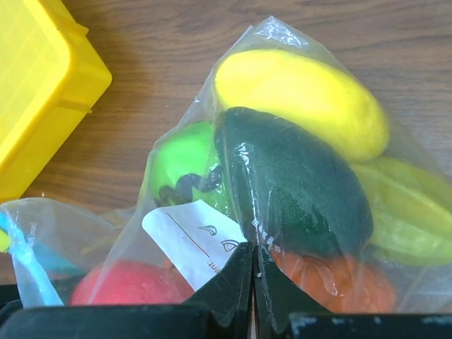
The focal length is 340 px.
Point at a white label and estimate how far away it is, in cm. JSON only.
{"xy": [193, 233], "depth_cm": 15.8}
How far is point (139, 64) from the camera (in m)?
0.305
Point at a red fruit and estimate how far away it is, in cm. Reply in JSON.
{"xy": [132, 283], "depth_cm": 15.9}
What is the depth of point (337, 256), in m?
0.155
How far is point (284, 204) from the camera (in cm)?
15.0
